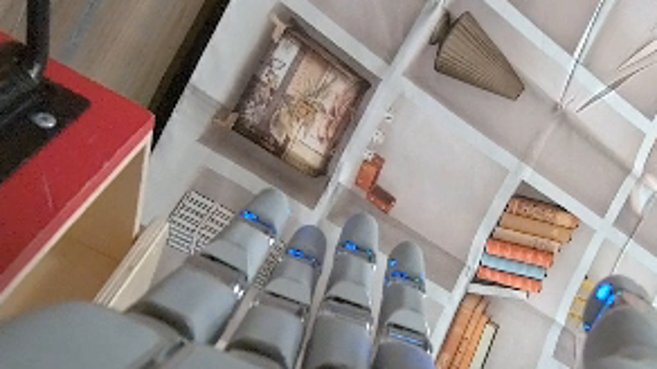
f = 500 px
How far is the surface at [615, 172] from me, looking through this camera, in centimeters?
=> The surface at [615, 172] has a depth from the camera of 65.1 centimeters.
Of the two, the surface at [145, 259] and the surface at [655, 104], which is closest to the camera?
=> Between the surface at [655, 104] and the surface at [145, 259], the nearer to the camera turns out to be the surface at [145, 259].
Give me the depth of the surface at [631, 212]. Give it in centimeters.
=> From the viewpoint of this photo, the surface at [631, 212] is 65.3 centimeters away.
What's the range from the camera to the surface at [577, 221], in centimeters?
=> The surface at [577, 221] is at a depth of 64.9 centimeters.
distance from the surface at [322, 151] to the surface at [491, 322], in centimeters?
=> Between the surface at [322, 151] and the surface at [491, 322], the distance is 30.1 centimeters.
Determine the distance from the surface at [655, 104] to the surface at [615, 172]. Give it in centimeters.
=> Taking depth into account, the surface at [655, 104] and the surface at [615, 172] are 10.9 centimeters apart.
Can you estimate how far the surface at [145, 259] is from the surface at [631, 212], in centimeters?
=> A string stretched from the surface at [631, 212] to the surface at [145, 259] would measure 63.4 centimeters.
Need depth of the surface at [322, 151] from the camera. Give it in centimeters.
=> The distance between the lens and the surface at [322, 151] is 61.9 centimeters.
